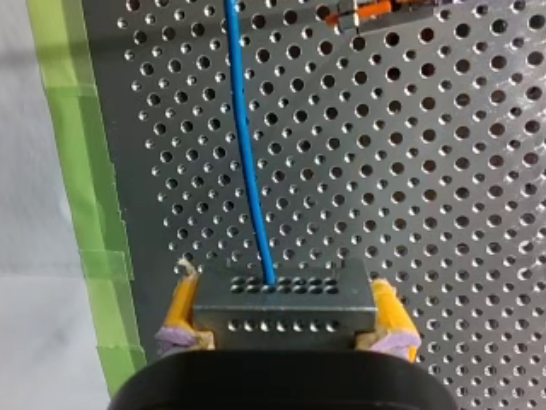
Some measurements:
> So how far away from us is the surface at (376, 50) in this picture?
a: 6.1 inches
b: 12.4 inches
c: 8.7 inches
b
> How much distance separates the camera from the surface at (38, 284)?
a: 17.4 inches
b: 37.7 inches
c: 177.4 inches
d: 81.7 inches
a
> In the actual world, the surface at (38, 284) is how far from the surface at (108, 222)?
a: 3.9 inches
b: 7.1 inches
a
> Tell me how far into the scene the surface at (470, 240) sits, measured from the camera.
a: 13.6 inches
b: 28.1 inches
c: 6.6 inches
a
> Estimate how far from the lens the surface at (331, 156) is.
a: 13.6 inches
b: 27.3 inches
c: 19.3 inches
a
> What's the depth to the surface at (108, 222)?
a: 9.7 inches
b: 15.7 inches
b
